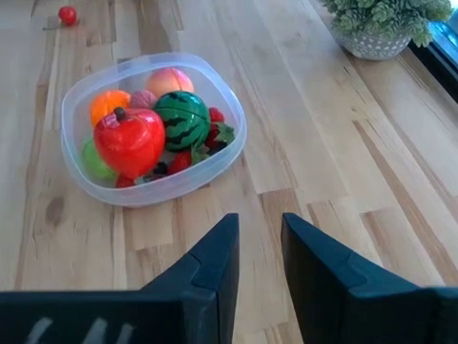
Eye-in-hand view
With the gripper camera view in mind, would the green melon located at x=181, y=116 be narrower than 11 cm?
Yes.
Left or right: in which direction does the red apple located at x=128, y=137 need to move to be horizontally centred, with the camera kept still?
Right.
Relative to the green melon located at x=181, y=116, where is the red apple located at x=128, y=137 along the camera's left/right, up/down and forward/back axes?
Left by 3.7 cm / down by 2.3 cm / back by 3.4 cm.
